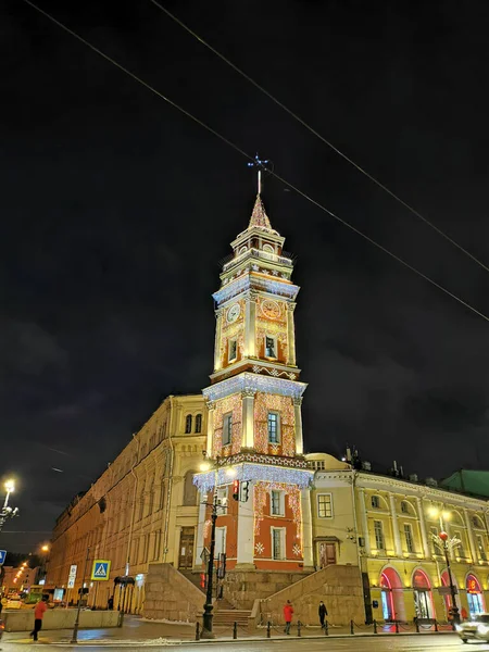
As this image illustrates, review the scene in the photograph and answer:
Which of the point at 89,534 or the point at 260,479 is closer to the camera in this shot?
the point at 260,479

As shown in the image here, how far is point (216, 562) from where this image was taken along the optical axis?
33.3m

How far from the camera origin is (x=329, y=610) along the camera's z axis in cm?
2958

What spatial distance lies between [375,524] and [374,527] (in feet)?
1.30

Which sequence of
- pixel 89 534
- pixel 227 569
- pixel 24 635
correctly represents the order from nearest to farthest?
pixel 24 635 → pixel 227 569 → pixel 89 534

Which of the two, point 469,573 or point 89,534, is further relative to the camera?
point 89,534

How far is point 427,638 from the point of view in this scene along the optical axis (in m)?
23.5

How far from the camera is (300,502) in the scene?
36312mm

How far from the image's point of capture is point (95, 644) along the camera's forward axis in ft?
59.7

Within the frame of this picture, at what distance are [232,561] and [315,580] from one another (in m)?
5.92

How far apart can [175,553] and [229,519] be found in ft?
20.6

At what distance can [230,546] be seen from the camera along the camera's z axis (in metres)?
33.7

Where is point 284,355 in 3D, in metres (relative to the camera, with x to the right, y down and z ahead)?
(3.16, 2.38, 41.56)

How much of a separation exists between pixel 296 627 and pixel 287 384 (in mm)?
16718

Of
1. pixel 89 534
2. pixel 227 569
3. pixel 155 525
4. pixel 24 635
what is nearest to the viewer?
pixel 24 635

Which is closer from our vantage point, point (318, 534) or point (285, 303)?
point (318, 534)

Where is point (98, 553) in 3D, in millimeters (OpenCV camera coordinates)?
(-17932, 27931, 63969)

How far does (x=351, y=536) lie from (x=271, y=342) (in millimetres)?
15385

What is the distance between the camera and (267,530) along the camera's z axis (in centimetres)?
3425

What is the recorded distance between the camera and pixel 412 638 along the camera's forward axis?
917 inches

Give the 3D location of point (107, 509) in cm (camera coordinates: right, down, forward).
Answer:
(-1669, 2223, 6331)

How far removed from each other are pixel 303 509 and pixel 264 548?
4.19 metres

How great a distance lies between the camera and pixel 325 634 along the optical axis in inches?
961
